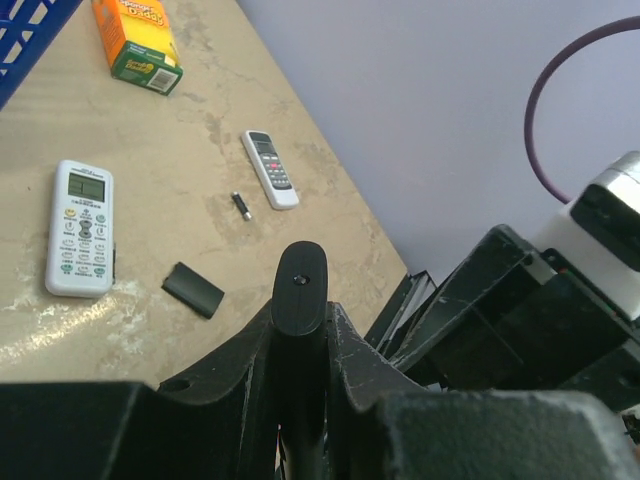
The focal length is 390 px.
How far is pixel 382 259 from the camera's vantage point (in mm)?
769

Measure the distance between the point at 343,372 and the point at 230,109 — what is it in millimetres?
606

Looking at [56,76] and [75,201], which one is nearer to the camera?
[75,201]

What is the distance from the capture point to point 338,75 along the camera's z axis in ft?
2.606

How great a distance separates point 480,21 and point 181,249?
1.999 feet

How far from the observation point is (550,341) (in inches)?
7.54

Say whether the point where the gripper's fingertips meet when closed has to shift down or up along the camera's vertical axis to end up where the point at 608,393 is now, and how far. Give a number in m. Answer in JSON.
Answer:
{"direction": "down", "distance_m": 0.041}

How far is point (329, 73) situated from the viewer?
802 millimetres

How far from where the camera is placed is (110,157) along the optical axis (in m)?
0.420

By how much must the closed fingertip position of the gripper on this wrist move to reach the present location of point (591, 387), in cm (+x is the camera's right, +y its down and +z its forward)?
(12.7, 4.0, 2.4)

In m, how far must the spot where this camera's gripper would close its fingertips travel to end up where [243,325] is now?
0.327

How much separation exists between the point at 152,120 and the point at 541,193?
0.642 metres

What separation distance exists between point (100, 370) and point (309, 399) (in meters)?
0.296

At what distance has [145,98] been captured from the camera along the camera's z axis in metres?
0.493

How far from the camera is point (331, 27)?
0.770m

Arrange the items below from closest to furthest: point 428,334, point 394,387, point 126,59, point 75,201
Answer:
point 394,387 < point 428,334 < point 75,201 < point 126,59

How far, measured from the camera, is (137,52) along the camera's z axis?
0.451 metres

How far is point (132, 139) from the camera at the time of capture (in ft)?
1.481

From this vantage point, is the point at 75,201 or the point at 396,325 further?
the point at 396,325

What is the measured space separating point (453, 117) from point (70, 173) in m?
0.619

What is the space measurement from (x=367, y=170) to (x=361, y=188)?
1.65 inches

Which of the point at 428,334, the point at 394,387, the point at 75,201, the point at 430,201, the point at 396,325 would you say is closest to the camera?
the point at 394,387

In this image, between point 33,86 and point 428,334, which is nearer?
point 428,334

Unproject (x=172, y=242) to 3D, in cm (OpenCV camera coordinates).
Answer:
(-17.1, -0.1, 43.1)

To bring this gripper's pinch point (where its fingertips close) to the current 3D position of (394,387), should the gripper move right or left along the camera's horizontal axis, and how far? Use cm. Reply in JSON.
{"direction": "right", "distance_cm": 2.1}

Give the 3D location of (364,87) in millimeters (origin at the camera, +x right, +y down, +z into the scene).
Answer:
(76, -311, 778)

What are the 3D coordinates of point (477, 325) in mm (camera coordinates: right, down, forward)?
(84, 46, 216)
